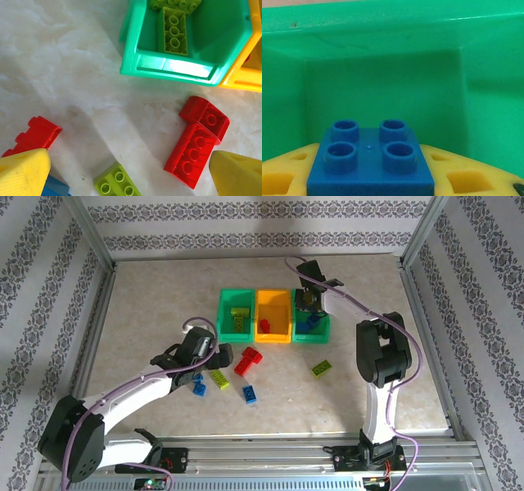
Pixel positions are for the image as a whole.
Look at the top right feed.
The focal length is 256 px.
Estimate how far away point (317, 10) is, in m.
0.09
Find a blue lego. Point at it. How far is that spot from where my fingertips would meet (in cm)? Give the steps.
Where the fingertips would meet: at (365, 158), depth ≈ 9.3 cm
Blue lego: at (370, 169), depth ≈ 6.9 cm
Forward = object depth - fingertip depth = 6.9 - 9.3 = -2.4 cm
Right of the fingertips ≈ 0.1 cm
Down from the fingertips ≈ -0.6 cm
Straight-line distance = √(forward² + right² + down²) = √((-2.4)² + 0.1² + (-0.6)²) = 2.5 cm
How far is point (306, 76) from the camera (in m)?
0.16
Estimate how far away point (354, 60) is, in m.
0.16
